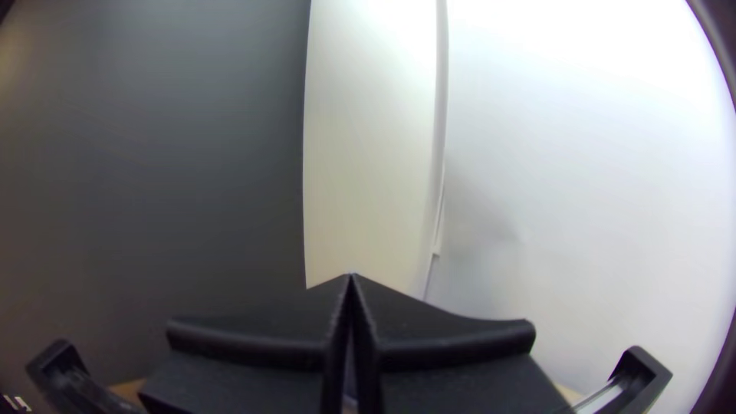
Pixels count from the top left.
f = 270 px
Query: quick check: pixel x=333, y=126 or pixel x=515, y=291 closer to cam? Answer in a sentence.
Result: I'd say pixel x=515, y=291.
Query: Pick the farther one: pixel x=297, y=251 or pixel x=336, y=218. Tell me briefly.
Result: Probably pixel x=297, y=251.
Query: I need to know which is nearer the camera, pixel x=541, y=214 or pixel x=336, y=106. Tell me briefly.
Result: Looks like pixel x=541, y=214.
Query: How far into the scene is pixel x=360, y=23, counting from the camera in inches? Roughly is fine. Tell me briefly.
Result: Somewhere near 26 inches.
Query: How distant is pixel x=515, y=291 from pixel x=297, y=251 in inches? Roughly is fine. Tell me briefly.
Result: ~34 inches
